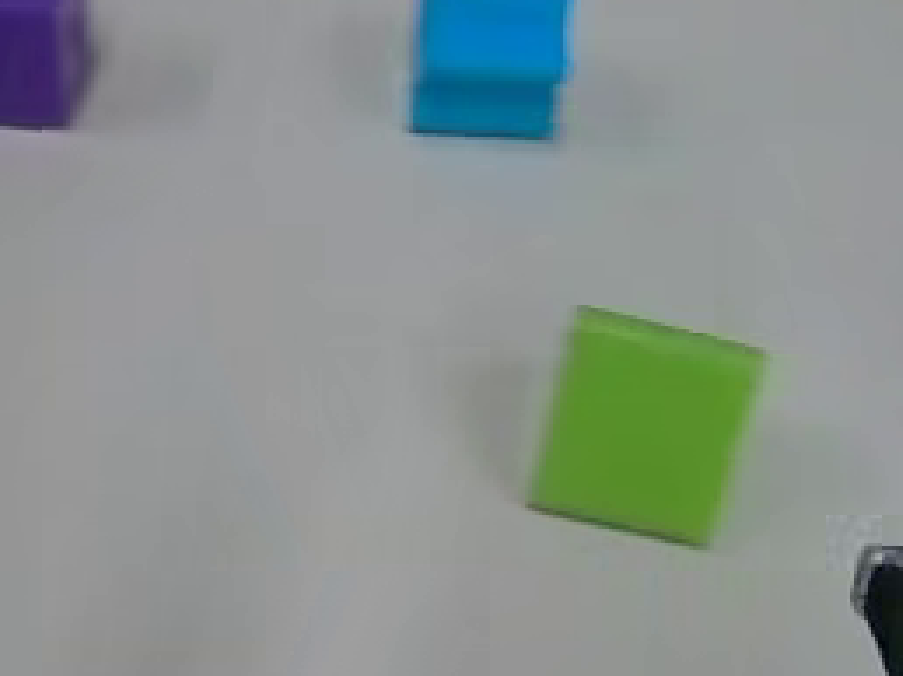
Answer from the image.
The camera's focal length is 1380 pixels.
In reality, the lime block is 2.8 cm wide.
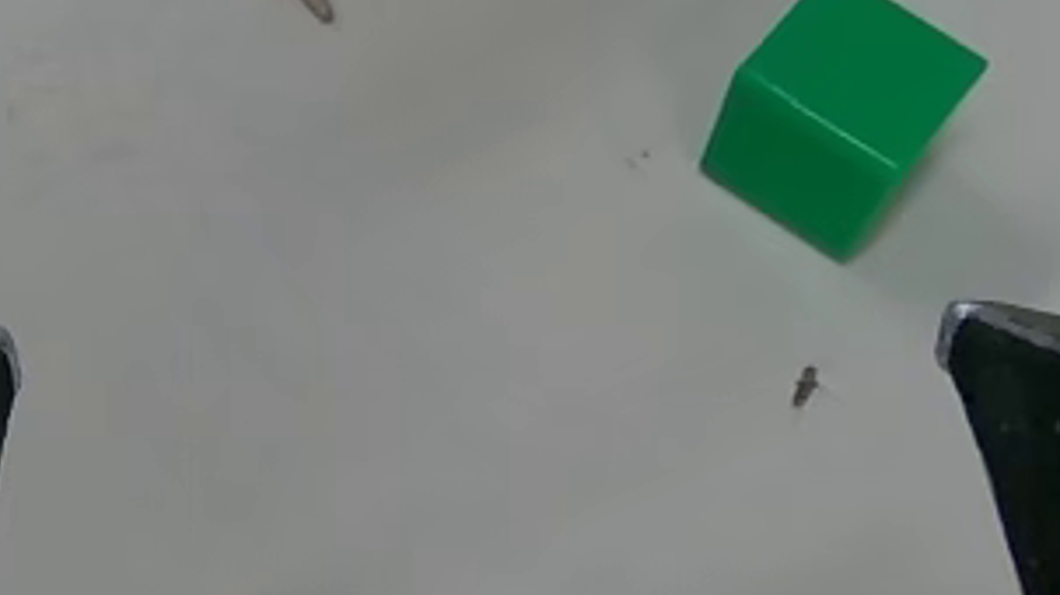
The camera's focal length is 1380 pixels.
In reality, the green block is 3.0 cm wide.
